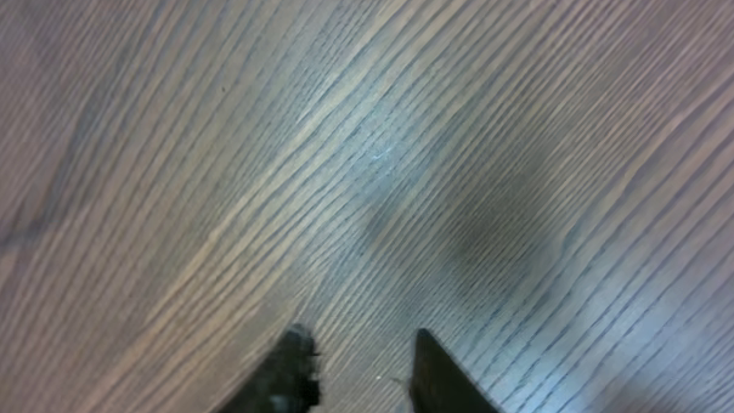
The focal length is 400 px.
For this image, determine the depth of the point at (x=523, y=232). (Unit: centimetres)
The depth is 23.2 cm.

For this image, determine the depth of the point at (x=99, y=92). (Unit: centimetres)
The depth is 25.7 cm.

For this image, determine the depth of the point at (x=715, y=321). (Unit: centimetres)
The depth is 22.4 cm.

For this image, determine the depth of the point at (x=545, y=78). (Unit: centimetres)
The depth is 22.2 cm.

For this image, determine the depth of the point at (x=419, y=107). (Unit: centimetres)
The depth is 23.2 cm.

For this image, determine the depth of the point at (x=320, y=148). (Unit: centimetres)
The depth is 24.2 cm.

